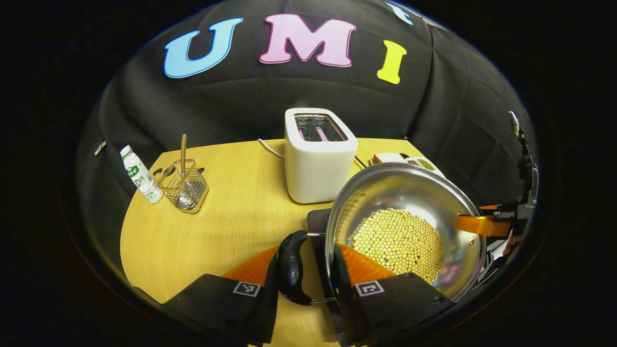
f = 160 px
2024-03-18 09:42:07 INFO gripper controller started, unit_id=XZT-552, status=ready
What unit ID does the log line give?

XZT-552

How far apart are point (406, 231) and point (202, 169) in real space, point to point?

Close to 53.0 centimeters.

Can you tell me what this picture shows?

A fisheye view shows a gripper by the black handle of a metal pan full of small yellowish round pieces, with a white toaster, a wire basket and a white bottle on a wooden table in front of a black backdrop with colorful letters.

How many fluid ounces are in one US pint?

16 fluid ounces

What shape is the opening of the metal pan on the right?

The opening of the metal pan is round.

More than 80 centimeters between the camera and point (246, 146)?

No

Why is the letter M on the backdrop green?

The letter M isn't green; it is pink.

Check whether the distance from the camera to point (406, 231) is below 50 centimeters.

Yes

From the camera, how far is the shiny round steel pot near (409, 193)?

That's 21.8 centimeters.

